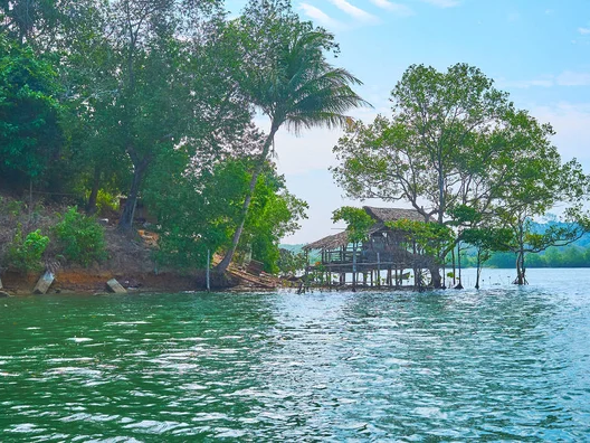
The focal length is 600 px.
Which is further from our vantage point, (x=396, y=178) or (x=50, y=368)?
(x=396, y=178)

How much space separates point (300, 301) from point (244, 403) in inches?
755

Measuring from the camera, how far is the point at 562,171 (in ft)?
127

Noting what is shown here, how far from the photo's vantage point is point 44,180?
112ft

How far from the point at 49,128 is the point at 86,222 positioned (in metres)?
6.02

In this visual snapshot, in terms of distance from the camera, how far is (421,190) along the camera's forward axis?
130ft

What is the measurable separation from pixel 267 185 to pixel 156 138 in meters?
14.2

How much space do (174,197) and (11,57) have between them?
10.7 metres

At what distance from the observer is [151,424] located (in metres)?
7.03

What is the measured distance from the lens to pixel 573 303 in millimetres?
25394

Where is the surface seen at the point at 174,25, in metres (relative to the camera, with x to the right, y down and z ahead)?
(-6.65, -10.87, 33.35)

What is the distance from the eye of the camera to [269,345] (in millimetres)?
13407

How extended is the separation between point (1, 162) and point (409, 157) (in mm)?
24018

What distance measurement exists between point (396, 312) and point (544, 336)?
691 cm

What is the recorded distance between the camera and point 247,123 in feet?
110

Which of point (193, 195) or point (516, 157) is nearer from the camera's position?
point (193, 195)

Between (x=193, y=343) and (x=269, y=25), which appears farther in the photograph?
(x=269, y=25)

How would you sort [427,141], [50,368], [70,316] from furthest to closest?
[427,141] > [70,316] > [50,368]

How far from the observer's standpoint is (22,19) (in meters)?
34.2

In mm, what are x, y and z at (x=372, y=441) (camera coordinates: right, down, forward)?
(844, 2386, 6491)

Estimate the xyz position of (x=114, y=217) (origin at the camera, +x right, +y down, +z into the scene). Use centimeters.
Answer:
(-1153, -25, 3855)

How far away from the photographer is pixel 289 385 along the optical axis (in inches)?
364

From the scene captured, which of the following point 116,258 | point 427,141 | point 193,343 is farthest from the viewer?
point 427,141
